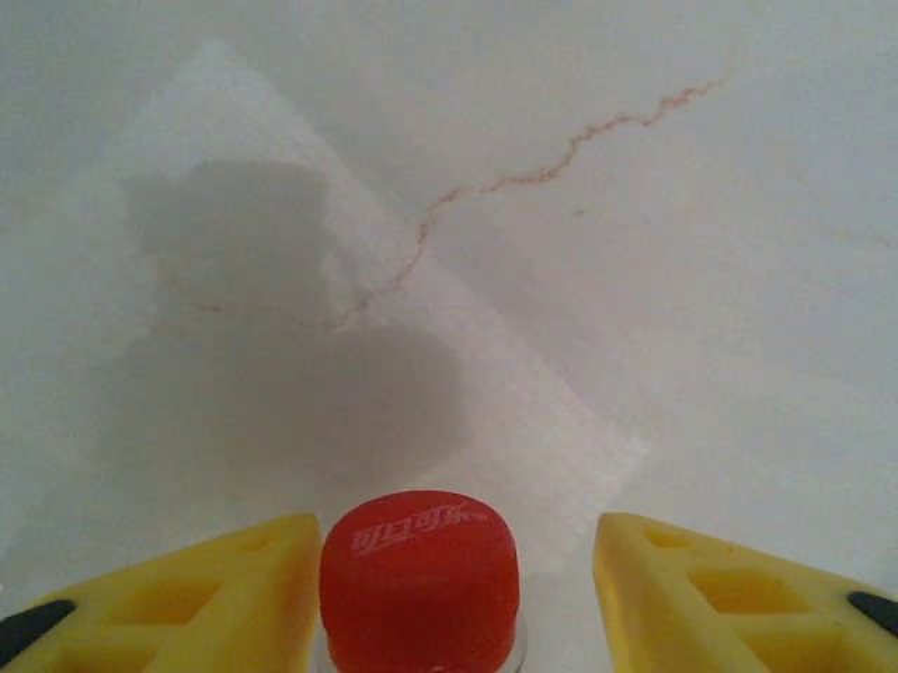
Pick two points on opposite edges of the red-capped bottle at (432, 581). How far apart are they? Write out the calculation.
Real size ≈ 3.0 cm
Edges: (320, 581), (518, 581)
Apparent size = 518 − 320 = 198 px
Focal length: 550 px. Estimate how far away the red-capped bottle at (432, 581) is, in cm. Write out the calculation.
Depth = focal length × real size ÷ apparent size = 550 × 3.0 ÷ 198 = 8.3 cm
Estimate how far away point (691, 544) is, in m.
0.077
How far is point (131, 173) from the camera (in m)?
0.088
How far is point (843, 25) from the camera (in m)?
0.132
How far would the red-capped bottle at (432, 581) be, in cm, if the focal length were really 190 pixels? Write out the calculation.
Depth = focal length × real size ÷ apparent size = 190 × 3.0 ÷ 198 = 2.9 cm
